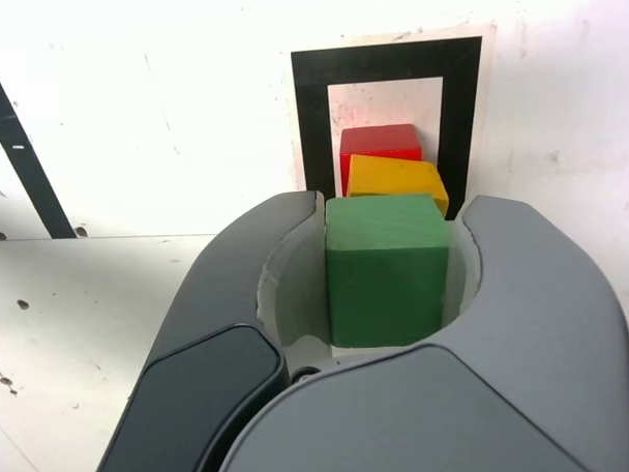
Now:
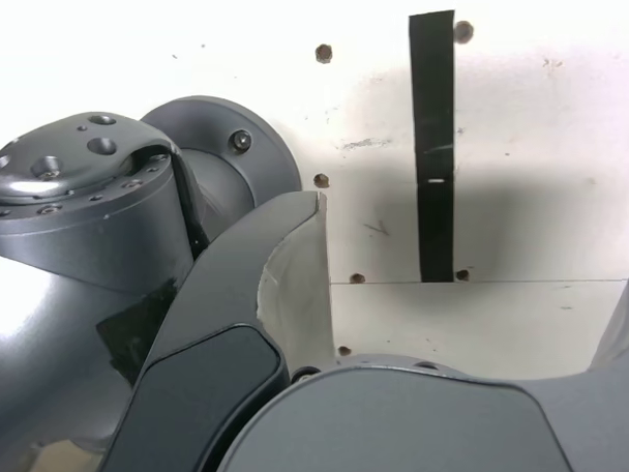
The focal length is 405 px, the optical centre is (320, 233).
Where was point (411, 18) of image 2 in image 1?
out of view
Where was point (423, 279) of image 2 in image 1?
[52, 236]
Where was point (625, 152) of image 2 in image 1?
[148, 123]
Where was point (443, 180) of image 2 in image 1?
[23, 147]
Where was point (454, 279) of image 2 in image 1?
[76, 236]
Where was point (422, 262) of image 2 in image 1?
[43, 219]
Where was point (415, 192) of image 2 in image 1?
[5, 156]
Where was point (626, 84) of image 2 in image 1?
[119, 65]
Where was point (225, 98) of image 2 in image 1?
out of view
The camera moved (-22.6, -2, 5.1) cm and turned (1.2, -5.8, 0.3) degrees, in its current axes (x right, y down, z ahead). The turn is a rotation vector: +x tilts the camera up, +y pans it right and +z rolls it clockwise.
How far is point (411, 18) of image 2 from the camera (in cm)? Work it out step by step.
In image 1: out of view, so can't triangulate
Depth ≈ 18.1 cm
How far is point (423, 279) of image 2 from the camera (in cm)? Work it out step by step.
In image 1: (52, 236)
Lens distortion: small
Without the rotation = (52, 236) rotated by (-1.2, 5.8, -0.3) degrees = (107, 245)
Disparity in x = 107 − 423 = -316 px
Pixels from centre = 107 − 320 = -213 px
Depth = (focal length × move right − pixels from centre × move ahead) / disparity = (405 × (-22.6) − (-213) × 5.1) / (-316) = (-9153 − (-1086.3)) / (-316) = -8066.7 / (-316) = 25.5 cm
